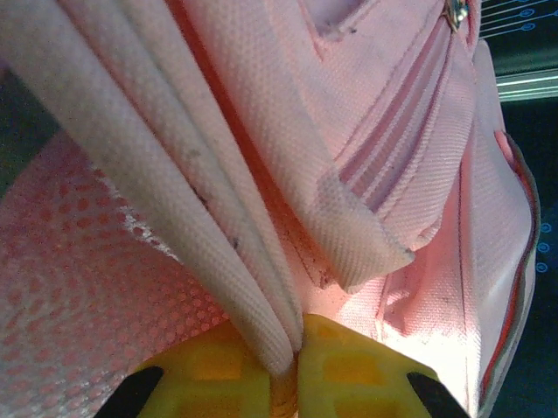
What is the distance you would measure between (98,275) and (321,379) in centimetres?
5.1

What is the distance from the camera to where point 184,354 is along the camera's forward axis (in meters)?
0.068

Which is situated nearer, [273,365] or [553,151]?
[273,365]

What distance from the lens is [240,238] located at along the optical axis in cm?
6.3

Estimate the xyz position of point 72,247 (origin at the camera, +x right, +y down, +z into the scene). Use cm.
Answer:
(-4.3, 0.8, 7.1)

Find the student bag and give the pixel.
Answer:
(410, 130)

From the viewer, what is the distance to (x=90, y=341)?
0.073 metres

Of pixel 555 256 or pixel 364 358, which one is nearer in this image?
pixel 364 358

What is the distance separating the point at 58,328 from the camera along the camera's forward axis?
70mm

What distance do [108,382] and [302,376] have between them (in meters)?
0.045

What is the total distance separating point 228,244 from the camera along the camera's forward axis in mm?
62

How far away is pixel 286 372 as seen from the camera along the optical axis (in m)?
0.068

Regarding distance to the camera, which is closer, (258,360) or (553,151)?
(258,360)

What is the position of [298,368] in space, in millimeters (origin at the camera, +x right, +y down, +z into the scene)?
(4, 30, 64)

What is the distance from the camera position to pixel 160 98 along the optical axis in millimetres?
53

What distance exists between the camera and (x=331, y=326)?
0.269 ft

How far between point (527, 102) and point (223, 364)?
32.07 inches

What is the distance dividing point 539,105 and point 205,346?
0.811 metres
